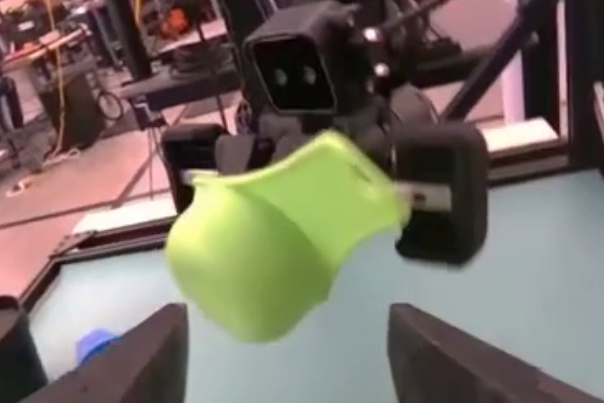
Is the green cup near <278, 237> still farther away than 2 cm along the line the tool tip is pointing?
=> yes
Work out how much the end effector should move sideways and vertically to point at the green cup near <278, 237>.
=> 0.0 cm to the left, 0.6 cm up
